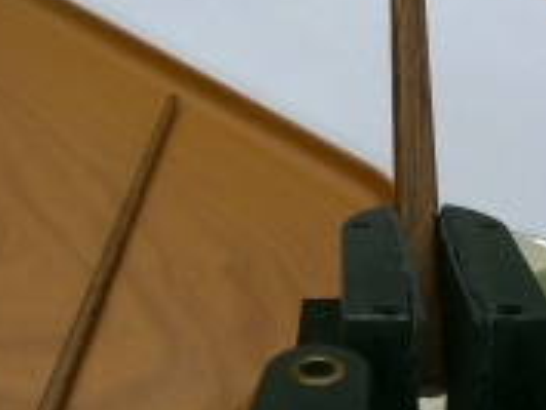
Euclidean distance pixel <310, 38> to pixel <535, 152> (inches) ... 6
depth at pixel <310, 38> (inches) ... 15
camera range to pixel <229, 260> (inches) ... 11
